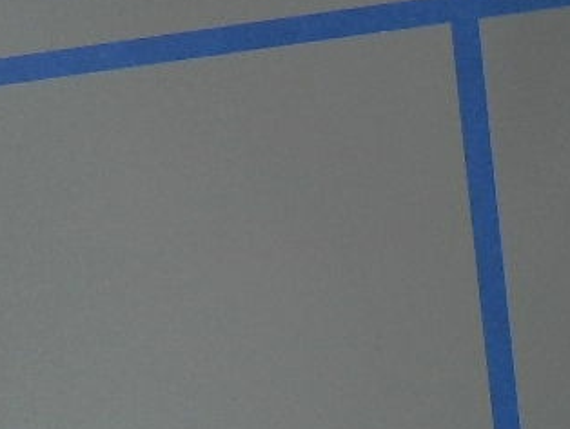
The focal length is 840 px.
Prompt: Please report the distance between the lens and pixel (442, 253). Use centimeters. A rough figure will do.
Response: 32 centimeters from the camera.

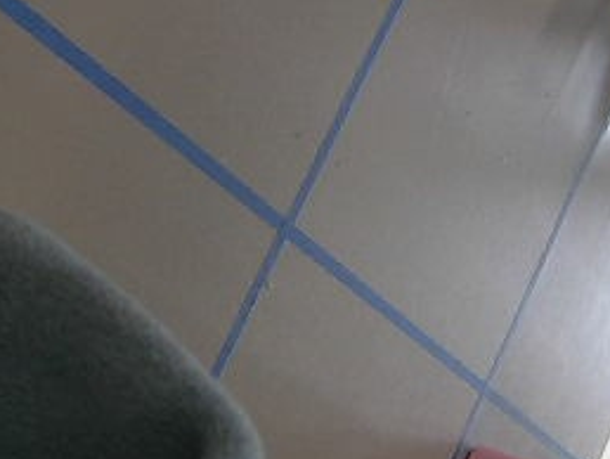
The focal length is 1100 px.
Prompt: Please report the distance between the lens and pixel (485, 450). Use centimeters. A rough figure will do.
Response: 105 centimeters from the camera.

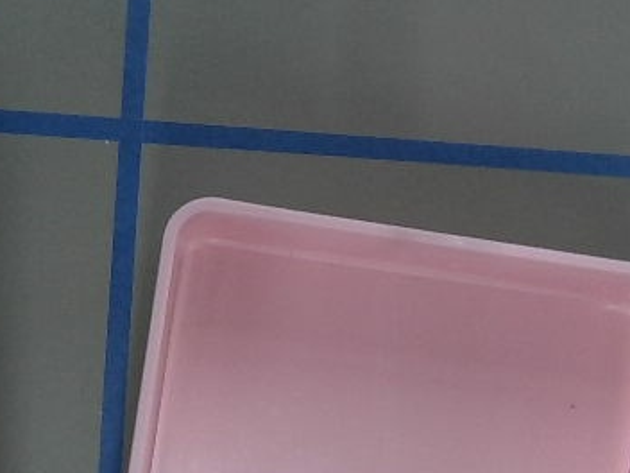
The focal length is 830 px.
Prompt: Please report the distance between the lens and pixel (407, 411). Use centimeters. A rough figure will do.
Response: 38 centimeters from the camera.

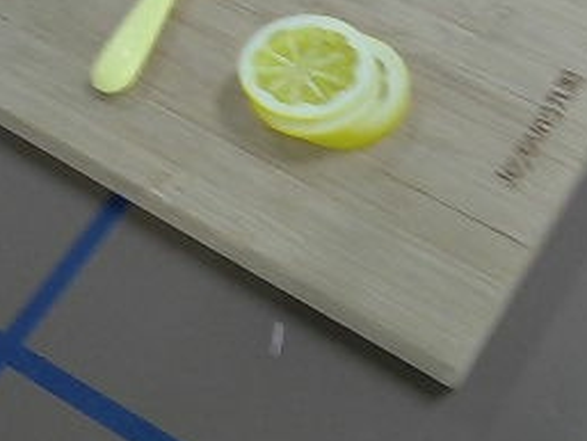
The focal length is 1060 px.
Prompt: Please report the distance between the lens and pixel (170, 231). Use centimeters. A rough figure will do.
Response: 46 centimeters from the camera.

